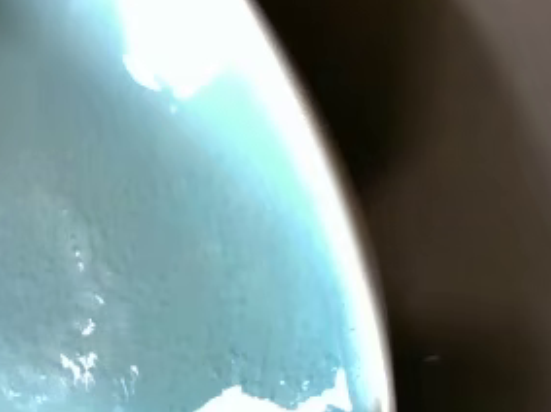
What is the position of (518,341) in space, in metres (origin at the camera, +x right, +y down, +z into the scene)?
(0.033, 0.018, 0.080)

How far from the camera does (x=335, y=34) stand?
0.272ft

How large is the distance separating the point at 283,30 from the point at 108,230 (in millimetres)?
44

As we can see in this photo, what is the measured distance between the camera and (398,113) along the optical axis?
0.267ft

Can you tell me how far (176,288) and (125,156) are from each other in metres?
0.022

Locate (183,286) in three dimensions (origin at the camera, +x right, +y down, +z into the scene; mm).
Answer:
(-14, 13, 102)

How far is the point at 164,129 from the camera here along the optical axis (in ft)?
0.318

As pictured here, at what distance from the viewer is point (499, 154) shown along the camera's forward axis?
7.6 cm

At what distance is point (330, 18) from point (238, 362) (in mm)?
53

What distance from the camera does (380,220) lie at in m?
0.086

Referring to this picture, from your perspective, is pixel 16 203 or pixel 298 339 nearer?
pixel 298 339

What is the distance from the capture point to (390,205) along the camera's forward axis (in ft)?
0.278

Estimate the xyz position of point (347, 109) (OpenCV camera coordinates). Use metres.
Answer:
(0.010, -0.013, 0.085)

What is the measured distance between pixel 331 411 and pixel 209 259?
1.16 inches

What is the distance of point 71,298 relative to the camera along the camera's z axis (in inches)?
4.54

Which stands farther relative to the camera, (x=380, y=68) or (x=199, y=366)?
(x=199, y=366)

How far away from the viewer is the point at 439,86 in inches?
3.07

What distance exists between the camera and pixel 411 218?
0.084m

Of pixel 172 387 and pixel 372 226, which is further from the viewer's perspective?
pixel 172 387

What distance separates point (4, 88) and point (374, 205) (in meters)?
0.064

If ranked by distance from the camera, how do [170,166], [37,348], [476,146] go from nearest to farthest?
[476,146] < [170,166] < [37,348]

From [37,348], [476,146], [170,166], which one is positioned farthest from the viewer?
[37,348]
